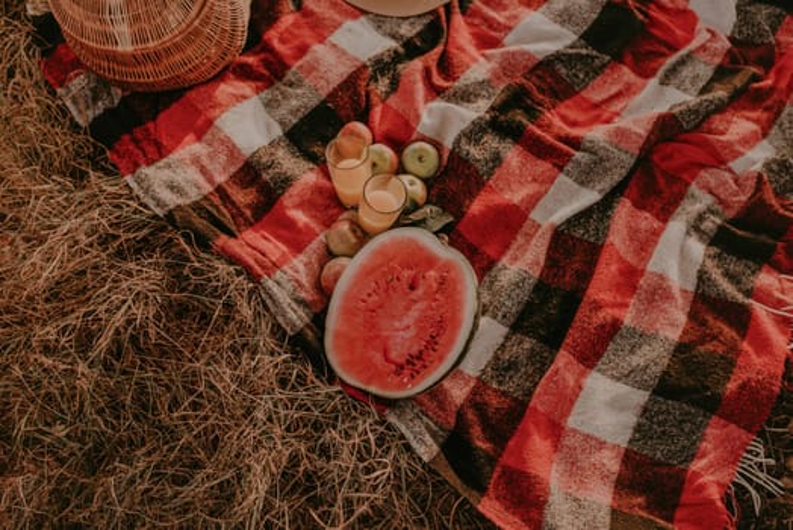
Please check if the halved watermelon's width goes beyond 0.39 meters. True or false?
False.

